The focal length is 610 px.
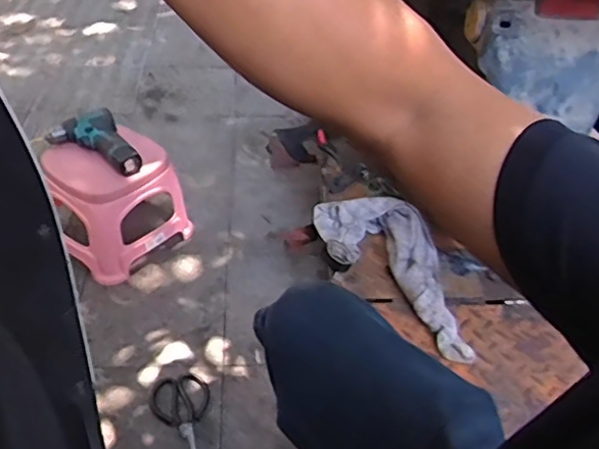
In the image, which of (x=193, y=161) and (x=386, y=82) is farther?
(x=193, y=161)

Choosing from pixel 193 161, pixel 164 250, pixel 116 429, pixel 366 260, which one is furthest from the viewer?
pixel 193 161

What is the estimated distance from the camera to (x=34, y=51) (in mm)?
1971

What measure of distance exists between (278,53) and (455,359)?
83.4 centimetres

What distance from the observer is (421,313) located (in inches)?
42.04

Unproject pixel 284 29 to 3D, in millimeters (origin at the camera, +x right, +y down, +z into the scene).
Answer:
(-8, -102, 316)

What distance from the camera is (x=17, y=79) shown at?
1815mm

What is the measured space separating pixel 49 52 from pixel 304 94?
188.4cm

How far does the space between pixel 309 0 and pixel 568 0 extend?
0.622 m

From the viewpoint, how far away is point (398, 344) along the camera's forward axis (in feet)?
2.069

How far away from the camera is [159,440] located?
101.8cm

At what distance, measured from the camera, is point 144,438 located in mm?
1019

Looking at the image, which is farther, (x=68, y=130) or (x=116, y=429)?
(x=68, y=130)

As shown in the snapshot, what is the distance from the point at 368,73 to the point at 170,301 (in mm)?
980

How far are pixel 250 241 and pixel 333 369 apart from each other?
0.778 meters

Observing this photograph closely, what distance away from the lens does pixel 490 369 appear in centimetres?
103.1

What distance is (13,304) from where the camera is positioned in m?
0.577

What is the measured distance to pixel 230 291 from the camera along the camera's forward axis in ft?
4.188

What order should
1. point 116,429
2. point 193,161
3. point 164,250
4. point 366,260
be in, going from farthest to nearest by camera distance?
1. point 193,161
2. point 164,250
3. point 366,260
4. point 116,429

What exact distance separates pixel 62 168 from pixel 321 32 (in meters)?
0.997

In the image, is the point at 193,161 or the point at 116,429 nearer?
the point at 116,429

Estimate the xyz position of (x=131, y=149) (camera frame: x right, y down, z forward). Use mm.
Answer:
(-326, -146, 1181)

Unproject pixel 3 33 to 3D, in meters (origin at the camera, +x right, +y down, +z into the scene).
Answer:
(-0.994, -0.644, 2.045)
